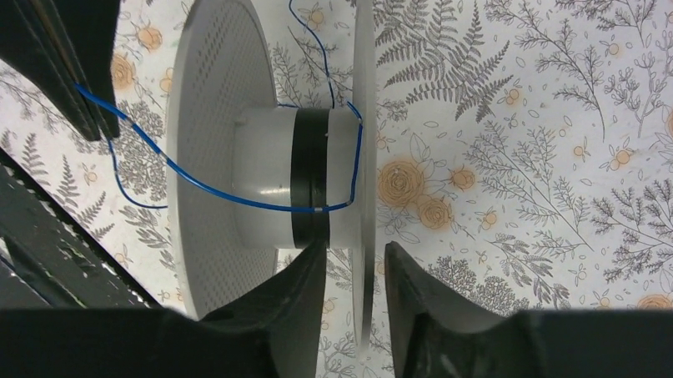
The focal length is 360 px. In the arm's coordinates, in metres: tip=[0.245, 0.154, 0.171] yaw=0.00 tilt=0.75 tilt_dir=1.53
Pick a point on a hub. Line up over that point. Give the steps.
Hub: at (267, 183)
Where the gripper would land: (353, 232)
Offset right in the image ≈ -0.040 m
Offset up in the image ≈ 0.025 m
Image right, in the arm's axes = (cos(yaw), sin(yaw)) = (cos(0.00), sin(0.00)) = (1.000, 0.000)
Image up, in the arm's axes = (-sin(yaw), cos(yaw)) = (0.000, 1.000)
Move = offset right * image right + offset up * image up = -0.040 * (1.000, 0.000) + 0.025 * (0.000, 1.000) = (-0.040, 0.025) m
Goal = tip + move = (0.245, 0.154) + (-0.040, 0.025) = (0.205, 0.179) m
Distance to move = sqrt((-0.040)^2 + 0.025^2) = 0.047 m
Lined up before the move (within 0.02 m)? 0.047 >= 0.02, so no
